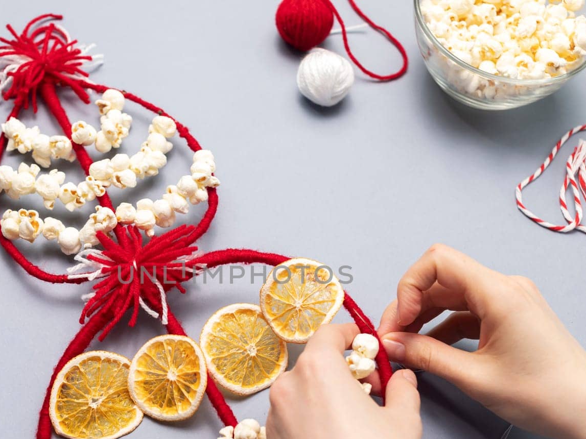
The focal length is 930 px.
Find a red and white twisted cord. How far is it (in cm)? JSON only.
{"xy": [585, 184], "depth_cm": 65.1}
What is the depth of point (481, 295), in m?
0.527
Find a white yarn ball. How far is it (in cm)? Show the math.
Location: (324, 77)
Endpoints: (301, 59), (346, 94)
Size in the image = sqrt((346 - 301)**2 + (94 - 59)**2) = 57 px
Real size ~ 3.9 cm
Depth = focal length * real size / size in the image = 930 * 3.9 / 57 = 63.6 cm
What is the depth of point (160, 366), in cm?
57.2
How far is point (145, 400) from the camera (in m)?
0.572
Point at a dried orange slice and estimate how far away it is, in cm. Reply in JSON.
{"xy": [94, 398], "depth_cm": 57.2}
